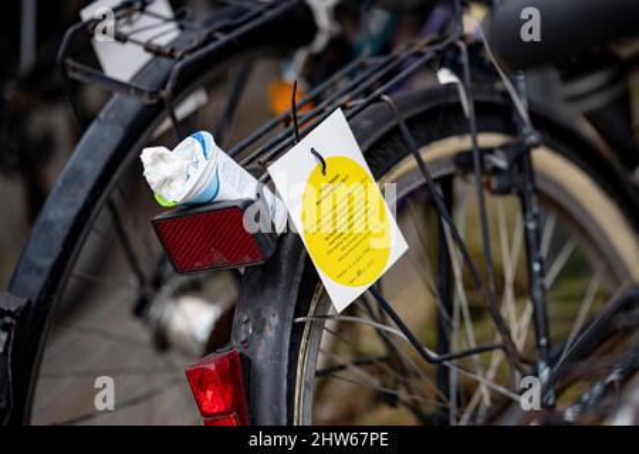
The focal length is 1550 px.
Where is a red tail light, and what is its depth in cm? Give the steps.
Location: (212, 237)
Endpoints: (156, 233), (274, 241)
Apparent span = sqrt((274 - 156)^2 + (241 - 233)^2) = 118 px
Real span ≈ 10.0 cm
Depth = focal length * real span / apparent span = 1550 * 10.0 / 118 = 131.4 cm
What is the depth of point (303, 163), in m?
1.342
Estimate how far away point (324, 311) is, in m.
1.411
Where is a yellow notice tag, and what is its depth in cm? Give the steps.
Location: (338, 210)
Endpoints: (311, 132), (365, 290)
Apparent span = sqrt((365 - 311)^2 + (290 - 132)^2) = 167 px
Real span ≈ 14.7 cm
Depth = focal length * real span / apparent span = 1550 * 14.7 / 167 = 136.4 cm
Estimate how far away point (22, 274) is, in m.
1.563
